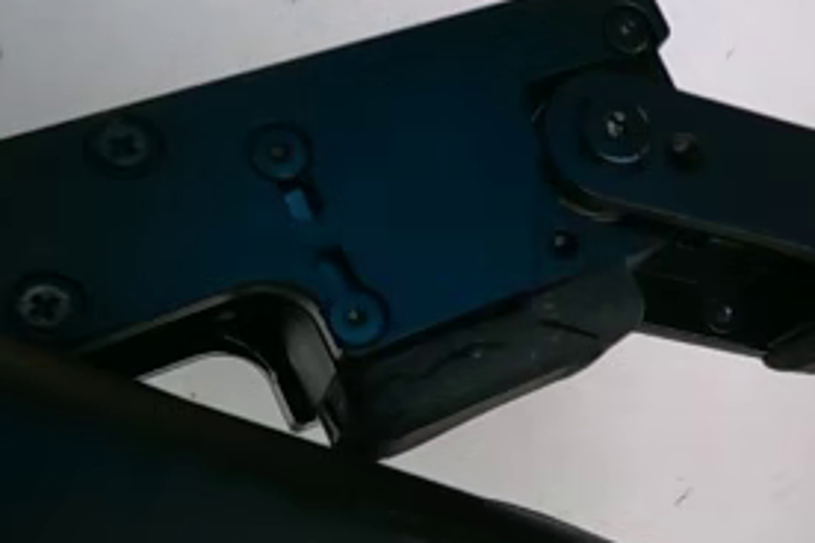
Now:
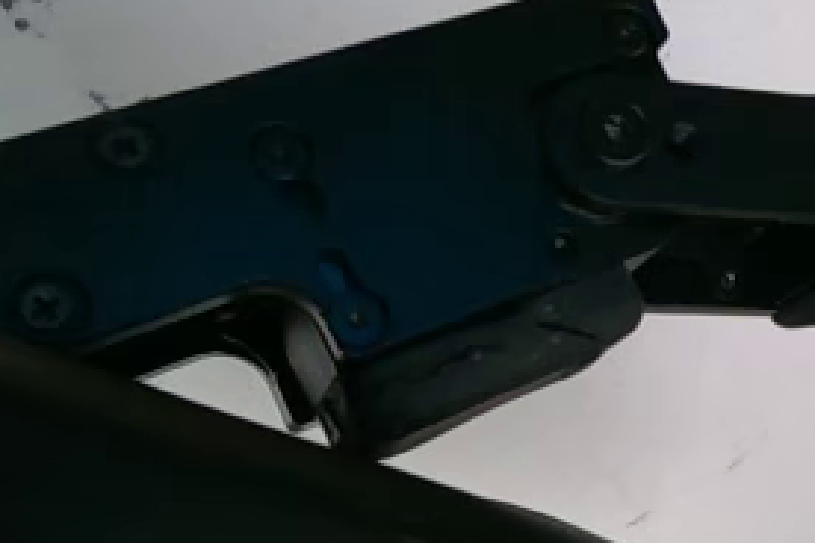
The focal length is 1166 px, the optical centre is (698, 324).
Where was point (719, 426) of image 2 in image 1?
[662, 462]
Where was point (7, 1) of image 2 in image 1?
out of view
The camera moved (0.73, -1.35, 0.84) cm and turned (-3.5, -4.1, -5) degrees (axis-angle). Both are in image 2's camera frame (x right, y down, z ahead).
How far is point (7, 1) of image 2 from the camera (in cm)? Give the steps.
In image 1: out of view, so can't triangulate
Depth by eye ≈ 20.4 cm
